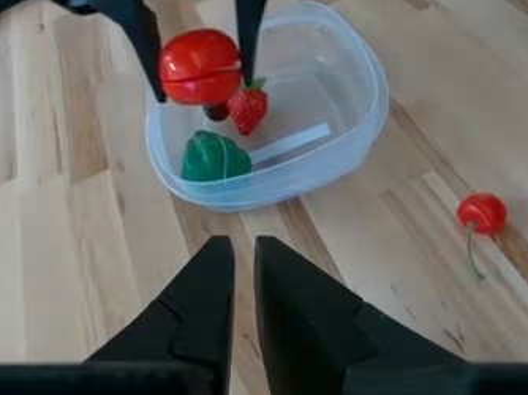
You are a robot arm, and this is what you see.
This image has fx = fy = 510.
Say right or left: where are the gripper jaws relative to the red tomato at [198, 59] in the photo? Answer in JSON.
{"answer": "right"}
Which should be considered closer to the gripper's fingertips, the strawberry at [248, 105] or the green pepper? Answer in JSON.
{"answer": "green pepper"}
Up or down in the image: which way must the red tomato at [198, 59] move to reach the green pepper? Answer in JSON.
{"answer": "down"}
